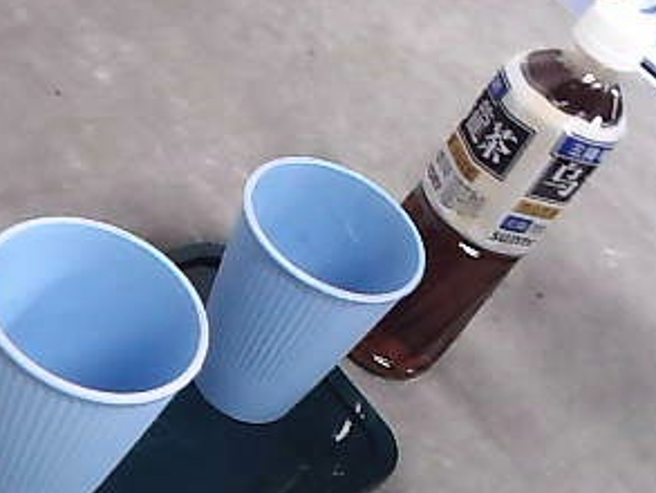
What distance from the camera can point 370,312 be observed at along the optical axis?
0.42 meters

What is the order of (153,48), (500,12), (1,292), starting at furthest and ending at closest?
(500,12), (153,48), (1,292)

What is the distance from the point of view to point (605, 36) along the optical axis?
0.46 meters

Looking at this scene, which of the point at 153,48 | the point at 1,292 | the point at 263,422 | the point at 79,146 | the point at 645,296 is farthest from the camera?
the point at 645,296

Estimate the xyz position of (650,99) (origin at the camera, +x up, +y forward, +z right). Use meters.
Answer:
(0.129, 0.979, 0.286)

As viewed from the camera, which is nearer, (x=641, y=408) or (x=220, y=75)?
(x=641, y=408)

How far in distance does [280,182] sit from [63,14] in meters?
0.28

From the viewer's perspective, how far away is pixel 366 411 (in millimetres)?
519

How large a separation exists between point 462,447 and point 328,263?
0.14 metres

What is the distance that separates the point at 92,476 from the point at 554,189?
0.805 ft

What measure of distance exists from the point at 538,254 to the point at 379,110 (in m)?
0.15

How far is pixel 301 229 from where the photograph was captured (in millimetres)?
476

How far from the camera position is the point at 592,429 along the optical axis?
23.81 inches

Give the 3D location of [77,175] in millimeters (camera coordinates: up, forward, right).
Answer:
(39, 555, -138)

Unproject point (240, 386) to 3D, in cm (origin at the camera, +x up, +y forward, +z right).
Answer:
(-6.4, 46.0, -3.9)

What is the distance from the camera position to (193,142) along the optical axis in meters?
0.63

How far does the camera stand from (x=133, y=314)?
0.38 m

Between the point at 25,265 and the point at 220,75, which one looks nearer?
the point at 25,265

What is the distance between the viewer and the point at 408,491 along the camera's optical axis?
0.50 meters

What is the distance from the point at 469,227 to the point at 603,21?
104mm

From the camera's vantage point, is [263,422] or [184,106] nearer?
[263,422]

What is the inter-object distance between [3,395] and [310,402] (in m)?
0.21

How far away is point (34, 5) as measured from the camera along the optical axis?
64.9 cm
